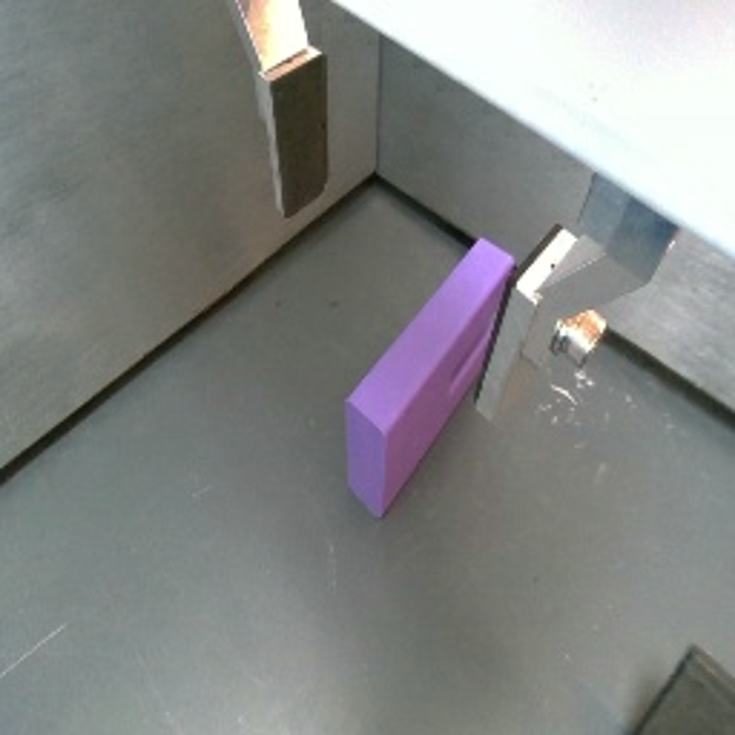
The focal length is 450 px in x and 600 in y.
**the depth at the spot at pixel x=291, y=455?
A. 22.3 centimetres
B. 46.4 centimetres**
A.

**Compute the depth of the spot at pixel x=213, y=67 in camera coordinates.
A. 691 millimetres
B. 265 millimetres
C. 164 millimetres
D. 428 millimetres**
B.

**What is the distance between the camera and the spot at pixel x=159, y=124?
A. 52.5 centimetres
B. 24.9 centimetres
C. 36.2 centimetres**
B.

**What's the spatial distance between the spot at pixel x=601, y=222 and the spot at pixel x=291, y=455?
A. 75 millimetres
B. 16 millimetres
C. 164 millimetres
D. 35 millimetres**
C.

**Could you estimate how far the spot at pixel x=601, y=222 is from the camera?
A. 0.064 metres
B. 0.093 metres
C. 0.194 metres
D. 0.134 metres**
B.

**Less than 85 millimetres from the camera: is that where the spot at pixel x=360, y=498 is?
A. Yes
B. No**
B.

